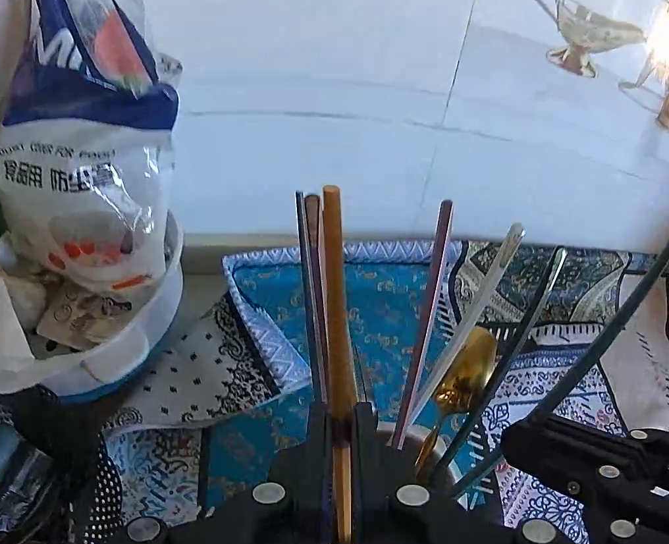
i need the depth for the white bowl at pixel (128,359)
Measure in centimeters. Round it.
23 centimeters

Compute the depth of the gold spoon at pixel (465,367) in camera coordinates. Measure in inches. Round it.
8 inches

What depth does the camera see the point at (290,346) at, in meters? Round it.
0.33 meters

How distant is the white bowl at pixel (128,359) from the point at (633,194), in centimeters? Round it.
49 centimeters

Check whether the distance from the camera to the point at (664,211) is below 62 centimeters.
Yes

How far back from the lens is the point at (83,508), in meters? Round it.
0.20 meters

